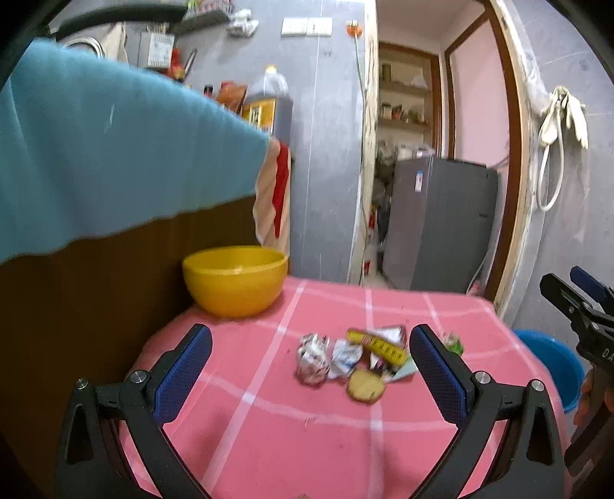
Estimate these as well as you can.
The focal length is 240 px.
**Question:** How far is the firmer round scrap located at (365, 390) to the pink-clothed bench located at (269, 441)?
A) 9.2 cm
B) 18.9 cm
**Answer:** A

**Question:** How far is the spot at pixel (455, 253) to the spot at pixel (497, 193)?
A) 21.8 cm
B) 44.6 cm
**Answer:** B

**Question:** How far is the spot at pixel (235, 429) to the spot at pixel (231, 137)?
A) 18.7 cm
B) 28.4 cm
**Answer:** B

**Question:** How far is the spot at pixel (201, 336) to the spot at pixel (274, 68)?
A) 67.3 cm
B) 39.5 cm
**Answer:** A

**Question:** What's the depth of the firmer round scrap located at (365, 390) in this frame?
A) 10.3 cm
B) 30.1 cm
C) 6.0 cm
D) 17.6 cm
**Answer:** D

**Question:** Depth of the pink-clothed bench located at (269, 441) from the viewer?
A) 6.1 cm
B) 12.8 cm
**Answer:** B

